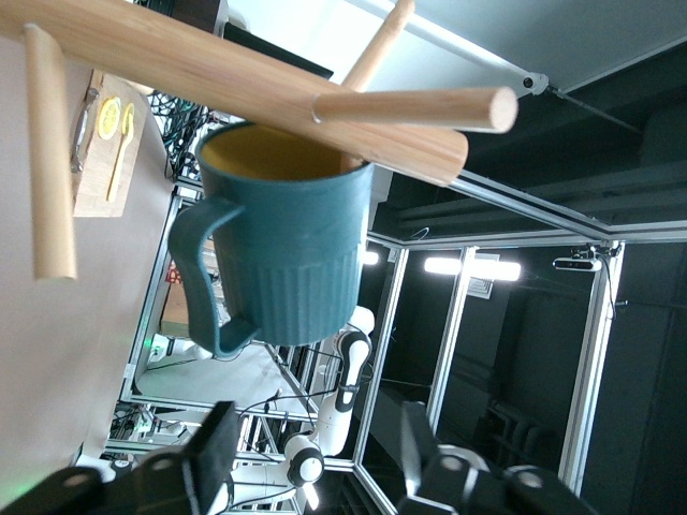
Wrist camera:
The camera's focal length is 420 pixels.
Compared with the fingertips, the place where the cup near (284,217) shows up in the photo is higher.
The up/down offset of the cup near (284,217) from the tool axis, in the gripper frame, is 3.1 in up.
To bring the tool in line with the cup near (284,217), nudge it left.
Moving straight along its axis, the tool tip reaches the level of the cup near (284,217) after 0.6 in.
